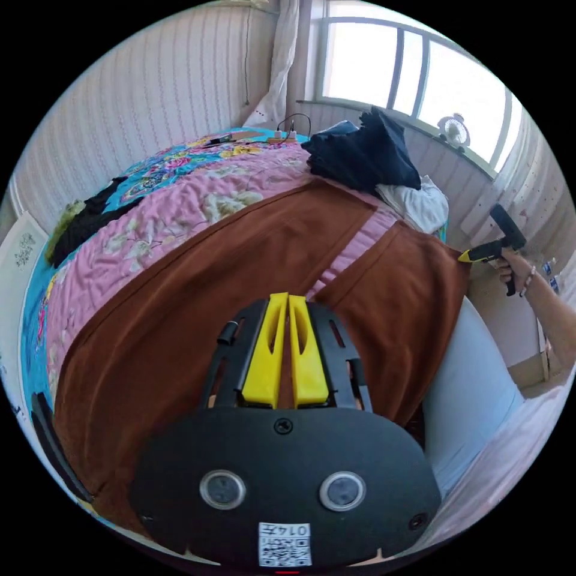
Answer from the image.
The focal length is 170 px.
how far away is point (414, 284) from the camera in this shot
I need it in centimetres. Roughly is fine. 31cm.
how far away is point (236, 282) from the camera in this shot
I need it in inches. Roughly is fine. 12in.
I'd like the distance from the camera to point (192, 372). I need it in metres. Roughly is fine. 0.21m.
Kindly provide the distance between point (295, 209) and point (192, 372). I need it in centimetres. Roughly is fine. 43cm.
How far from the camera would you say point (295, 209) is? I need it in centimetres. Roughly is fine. 42cm.
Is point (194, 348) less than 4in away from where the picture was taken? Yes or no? No.
